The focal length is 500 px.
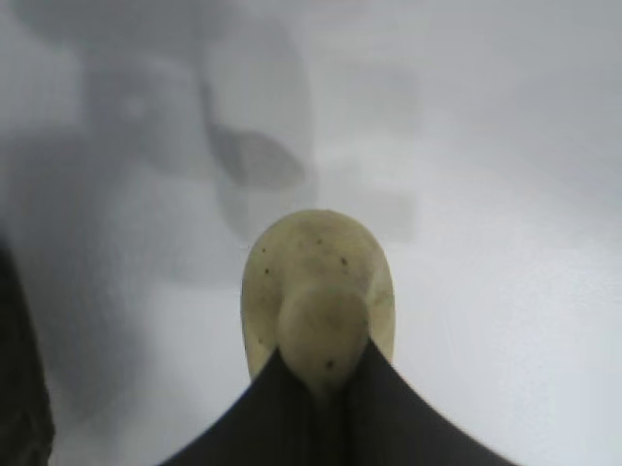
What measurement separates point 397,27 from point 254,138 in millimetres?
79

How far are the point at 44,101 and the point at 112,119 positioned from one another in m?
0.034

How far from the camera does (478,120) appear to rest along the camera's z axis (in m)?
0.219

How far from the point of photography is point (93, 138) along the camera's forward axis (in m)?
0.234

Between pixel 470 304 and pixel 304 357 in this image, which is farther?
pixel 470 304

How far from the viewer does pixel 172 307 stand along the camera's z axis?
0.797ft

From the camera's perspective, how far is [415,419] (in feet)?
0.243

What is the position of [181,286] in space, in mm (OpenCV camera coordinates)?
(-64, 31, 241)

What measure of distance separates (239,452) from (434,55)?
19.2cm

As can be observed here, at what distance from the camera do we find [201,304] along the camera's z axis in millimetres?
242

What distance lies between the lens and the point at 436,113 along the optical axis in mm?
219

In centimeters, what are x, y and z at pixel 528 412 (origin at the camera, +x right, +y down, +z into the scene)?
(9.9, 8.8, 23.3)

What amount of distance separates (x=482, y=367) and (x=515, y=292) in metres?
0.038

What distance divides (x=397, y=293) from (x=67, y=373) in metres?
0.169

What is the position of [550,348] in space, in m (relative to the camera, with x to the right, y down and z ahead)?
(0.108, 0.057, 0.229)

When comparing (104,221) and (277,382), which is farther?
(104,221)

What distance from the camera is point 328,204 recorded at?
0.753 ft

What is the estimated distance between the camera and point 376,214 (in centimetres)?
22.8

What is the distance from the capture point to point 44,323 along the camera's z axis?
250 mm

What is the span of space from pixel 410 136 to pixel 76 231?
0.164 meters

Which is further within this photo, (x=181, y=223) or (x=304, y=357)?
(x=181, y=223)
